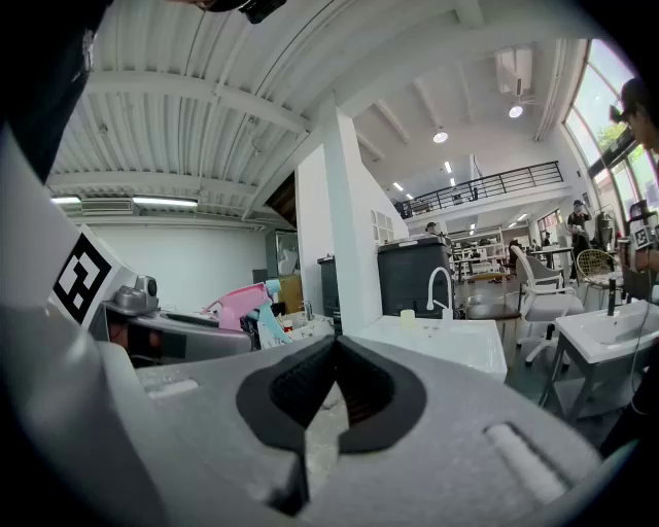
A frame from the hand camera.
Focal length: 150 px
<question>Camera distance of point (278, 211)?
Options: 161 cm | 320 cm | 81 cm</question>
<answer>320 cm</answer>
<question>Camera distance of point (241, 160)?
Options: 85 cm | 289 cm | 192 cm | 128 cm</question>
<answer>192 cm</answer>
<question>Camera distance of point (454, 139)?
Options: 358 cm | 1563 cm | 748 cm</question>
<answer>358 cm</answer>
